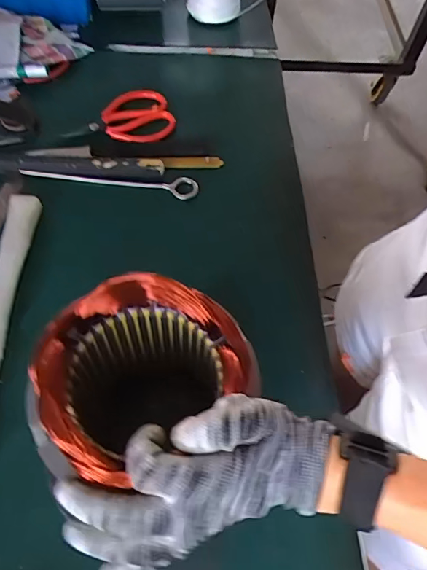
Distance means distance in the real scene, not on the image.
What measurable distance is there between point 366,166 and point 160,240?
116.5 centimetres

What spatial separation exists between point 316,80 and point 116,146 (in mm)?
1160

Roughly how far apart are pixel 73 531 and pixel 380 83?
1.725m

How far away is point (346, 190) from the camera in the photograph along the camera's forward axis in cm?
147.6

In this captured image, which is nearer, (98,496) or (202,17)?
(98,496)

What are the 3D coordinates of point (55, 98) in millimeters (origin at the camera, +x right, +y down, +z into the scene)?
(-228, -269, 632)

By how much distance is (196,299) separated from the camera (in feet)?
0.997

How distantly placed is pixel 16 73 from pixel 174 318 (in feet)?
1.556

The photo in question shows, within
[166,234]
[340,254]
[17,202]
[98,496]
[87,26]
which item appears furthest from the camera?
[340,254]

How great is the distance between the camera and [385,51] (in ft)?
6.458

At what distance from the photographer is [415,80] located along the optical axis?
1697mm

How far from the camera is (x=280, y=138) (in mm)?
616

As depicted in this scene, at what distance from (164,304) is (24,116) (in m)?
0.389

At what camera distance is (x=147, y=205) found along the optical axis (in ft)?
1.791

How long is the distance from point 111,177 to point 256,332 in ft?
1.027

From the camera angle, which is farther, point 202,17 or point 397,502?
point 202,17

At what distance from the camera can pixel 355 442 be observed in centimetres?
27.3

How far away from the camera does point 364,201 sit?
1489 millimetres

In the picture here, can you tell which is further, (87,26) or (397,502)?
(87,26)

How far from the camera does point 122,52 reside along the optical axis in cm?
64.2

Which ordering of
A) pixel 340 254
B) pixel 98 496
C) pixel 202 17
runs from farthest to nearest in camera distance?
1. pixel 340 254
2. pixel 202 17
3. pixel 98 496

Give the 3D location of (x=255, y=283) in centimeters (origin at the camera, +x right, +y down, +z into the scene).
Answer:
(6.1, -0.2, 64.1)

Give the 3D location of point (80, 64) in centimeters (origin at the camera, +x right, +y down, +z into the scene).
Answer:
(-18.9, -31.3, 62.1)
